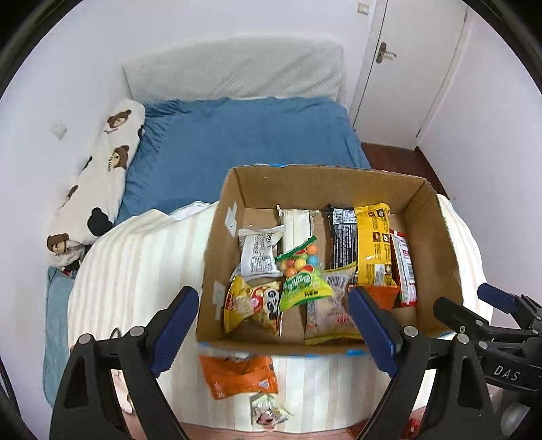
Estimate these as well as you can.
depth of the spot at x=315, y=394
Roughly is fine. Spell it out.
Ten inches
what depth is the spot at x=310, y=94 at
Roughly is fine. Spell it out.
Fifty-eight inches
In the actual world, the spot at x=315, y=394 is how far from the spot at x=307, y=217? Roughly is fine. Spell it out.
Eleven inches
At what distance from the camera does the spot at x=231, y=310 appear? Roughly is fine. Spell it out.
Eleven inches
I wonder if the spot at x=379, y=293 is further away from the camera than the spot at x=242, y=82. Answer yes or no.
No
Estimate how far from the lens the spot at x=307, y=217 is. Roughly is fine. Spell it out.
Thirteen inches
How far does the spot at x=367, y=101 lie from the point of view of this shot? Roughly is fine. Spell it out.
Fifty-seven inches
